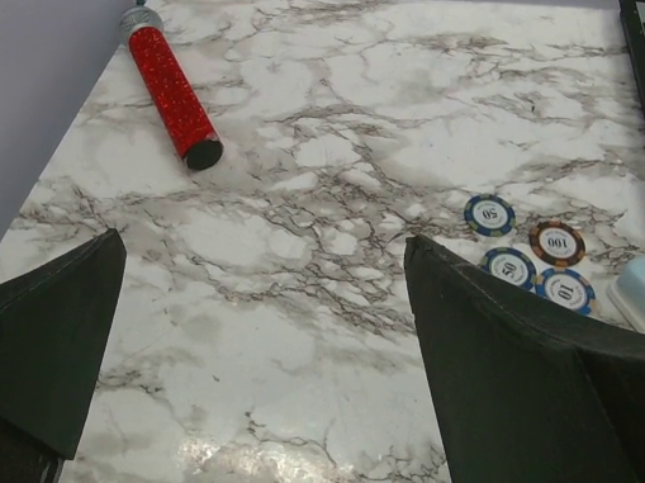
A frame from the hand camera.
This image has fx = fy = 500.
16 mm of clearance, enough for the red tube?

no

Where along the depth axis is the red tube, counting from the camera?

440 mm

